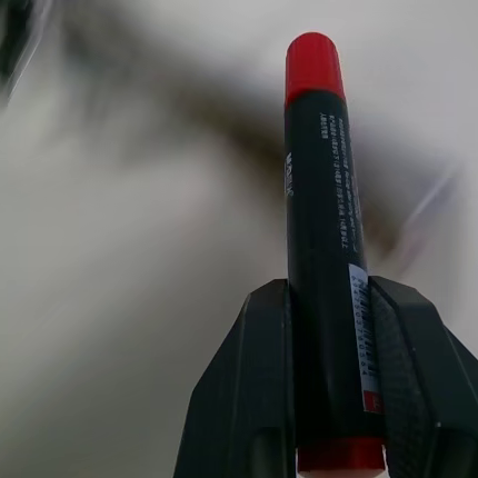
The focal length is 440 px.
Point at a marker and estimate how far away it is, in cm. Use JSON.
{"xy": [338, 394], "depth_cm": 7.5}
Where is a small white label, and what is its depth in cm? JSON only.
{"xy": [357, 275], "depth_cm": 9.0}
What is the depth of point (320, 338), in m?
0.081
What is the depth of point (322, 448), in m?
0.073
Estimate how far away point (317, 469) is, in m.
0.074
